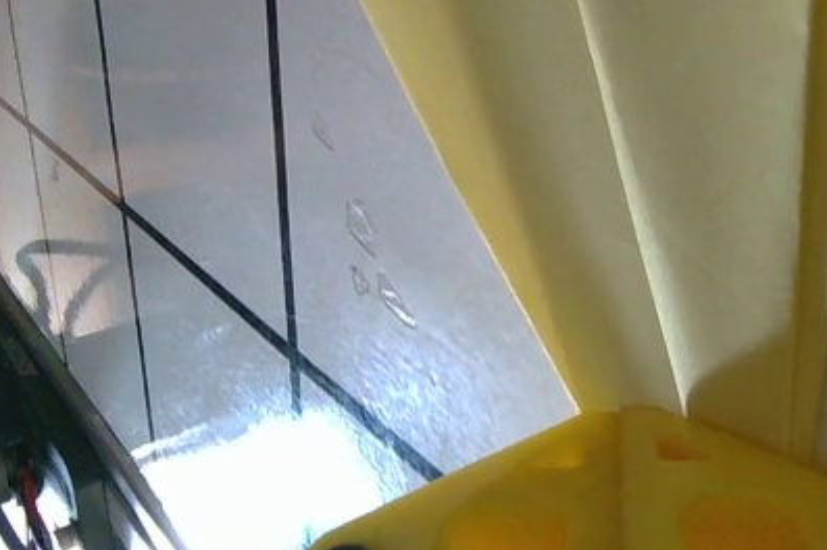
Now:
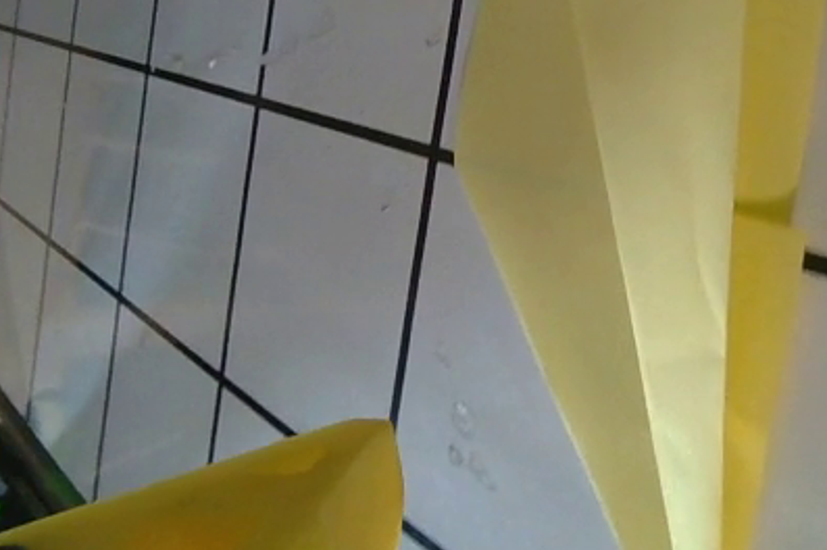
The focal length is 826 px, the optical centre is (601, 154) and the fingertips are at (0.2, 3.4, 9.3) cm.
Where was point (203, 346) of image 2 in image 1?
[100, 168]
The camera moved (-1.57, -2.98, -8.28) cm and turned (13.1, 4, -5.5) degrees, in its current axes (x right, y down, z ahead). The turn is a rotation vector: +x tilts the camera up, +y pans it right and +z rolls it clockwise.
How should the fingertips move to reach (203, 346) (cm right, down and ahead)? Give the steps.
In image 1: (100, 168)
Lens distortion: small
Corrected for the turn = (100, 168) rotated by (-13.1, -4, 5.5) degrees = (-5, 311)
Parallax in x = -5 - 203 = -208 px
Pixels from centre = -5 - 601 = -606 px
Depth = (focal length × move right - pixels from centre × move ahead) / parallax = (826 × (-1.57) - (-606) × (-8.28)) / (-208) = (-1296.82 - 5017.68) / (-208) = -6314.5 / (-208) = 30.4 cm
Right of the camera ≈ -14.8 cm
Down from the camera ≈ 7.1 cm
Offset = (right, down, depth) - fingertips = (-14.8, 7.1, 30.4) - (0.2, 3.4, 9.3) = (-15.0, 3.7, 21.1) cm
Between the fingers? no
